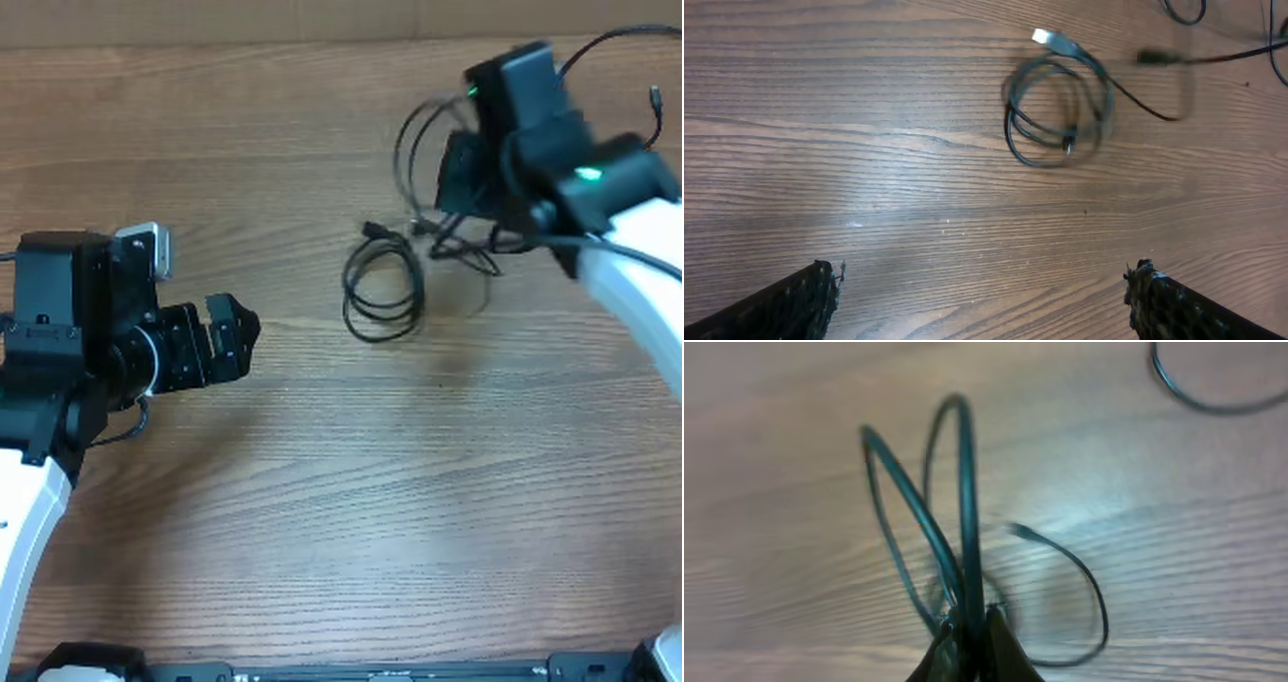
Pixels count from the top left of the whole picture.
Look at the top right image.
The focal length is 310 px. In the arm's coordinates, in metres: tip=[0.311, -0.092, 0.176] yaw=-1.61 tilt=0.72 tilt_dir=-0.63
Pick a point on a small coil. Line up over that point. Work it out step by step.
Small coil: pixel (1010, 123)
Going straight down, the gripper lands at: (889, 231)
Error right in the picture ≈ 0.117 m
Error up in the picture ≈ 0.110 m
Picture right, in the arm's axes = (cos(yaw), sin(yaw)) = (cos(-1.61), sin(-1.61)) = (-0.039, -0.999)
Picture up, in the arm's axes = (-sin(yaw), cos(yaw)) = (0.999, -0.039)
Move = error right × picture right + error up × picture up = 0.117 × (-0.039, -0.999) + 0.110 × (0.999, -0.039) = (0.105, -0.121) m
New position = tip + move = (0.311, -0.092) + (0.105, -0.121) = (0.416, -0.213) m
Length of the move = √(0.105² + (-0.121)²) = 0.160 m
Lined up before the move (within 0.02 m)? 0.160 ≥ 0.02, so no
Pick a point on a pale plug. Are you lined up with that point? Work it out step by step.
Pale plug: pixel (1042, 37)
Going straight down, the gripper lands at: (889, 231)
Error right in the picture ≈ 0.158 m
Error up in the picture ≈ 0.214 m
Picture right, in the arm's axes = (cos(yaw), sin(yaw)) = (cos(-1.61), sin(-1.61)) = (-0.039, -0.999)
Picture up, in the arm's axes = (-sin(yaw), cos(yaw)) = (0.999, -0.039)
Move = error right × picture right + error up × picture up = 0.158 × (-0.039, -0.999) + 0.214 × (0.999, -0.039) = (0.208, -0.166) m
New position = tip + move = (0.311, -0.092) + (0.208, -0.166) = (0.519, -0.258) m
Length of the move = √(0.208² + (-0.166)²) = 0.266 m
Lined up (within 0.02 m)? 0.266 ≥ 0.02, so no
